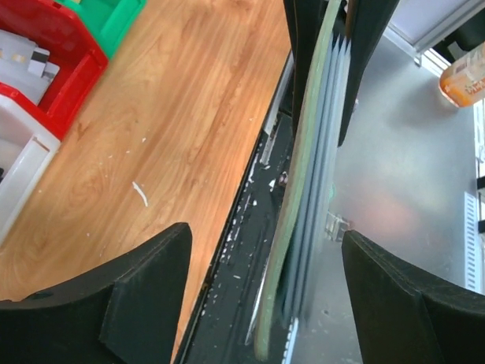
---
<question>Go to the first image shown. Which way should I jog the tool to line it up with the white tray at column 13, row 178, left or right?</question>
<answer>Left</answer>
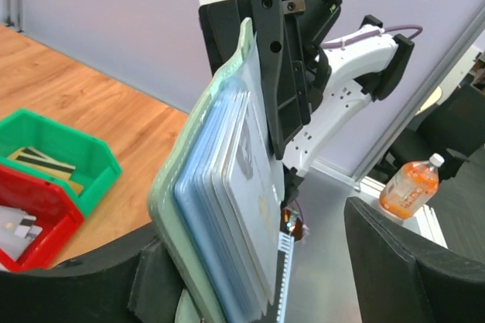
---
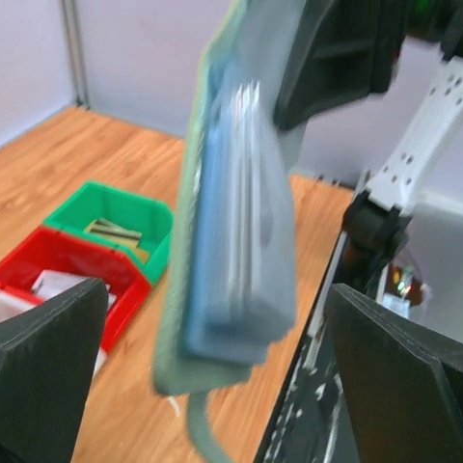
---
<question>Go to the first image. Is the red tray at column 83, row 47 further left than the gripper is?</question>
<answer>Yes</answer>
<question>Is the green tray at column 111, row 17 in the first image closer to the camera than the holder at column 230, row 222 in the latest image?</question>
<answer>No</answer>
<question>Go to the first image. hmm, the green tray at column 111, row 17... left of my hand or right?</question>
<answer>Left</answer>
